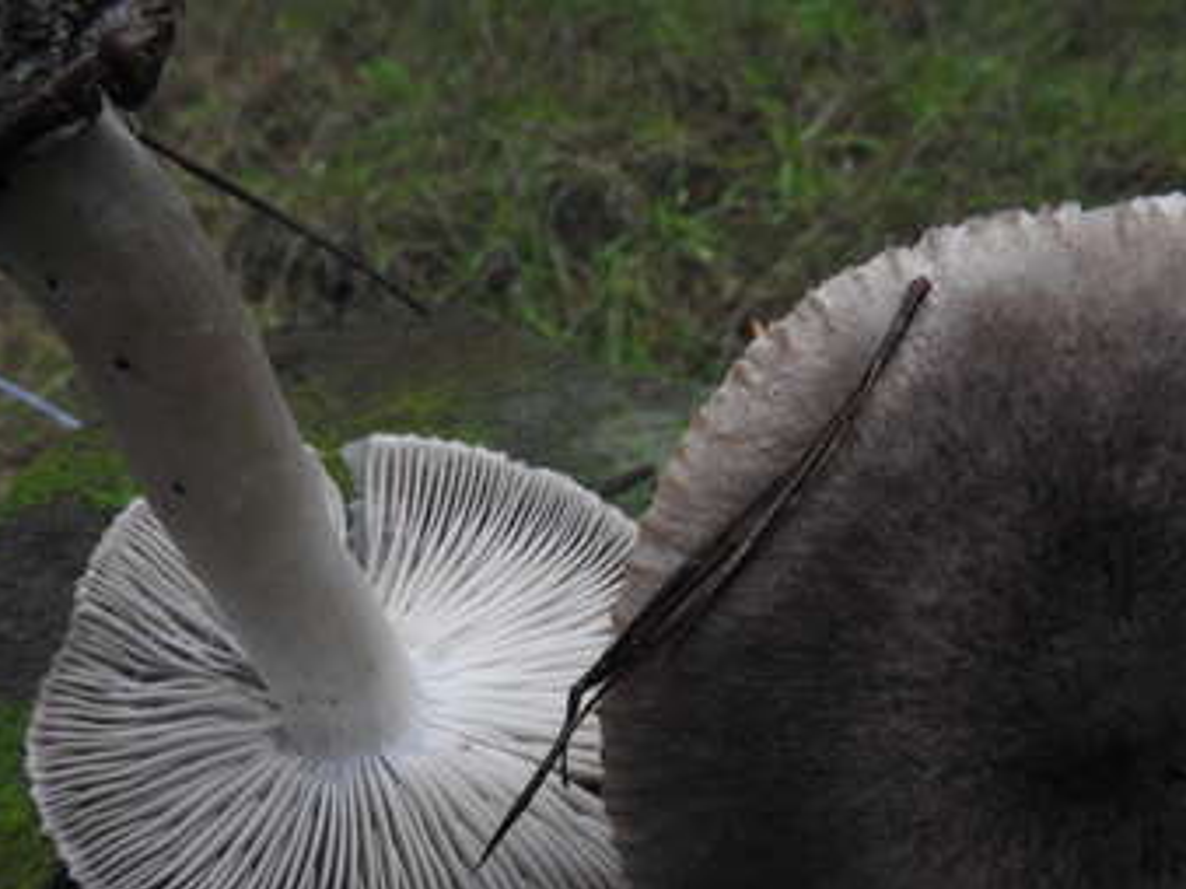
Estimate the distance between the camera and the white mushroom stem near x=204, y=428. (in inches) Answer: About 4.5in
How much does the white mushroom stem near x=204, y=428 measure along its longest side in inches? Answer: About 1.8in
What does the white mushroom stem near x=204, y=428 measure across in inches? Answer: About 0.4in
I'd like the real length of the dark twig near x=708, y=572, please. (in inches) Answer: About 1.8in
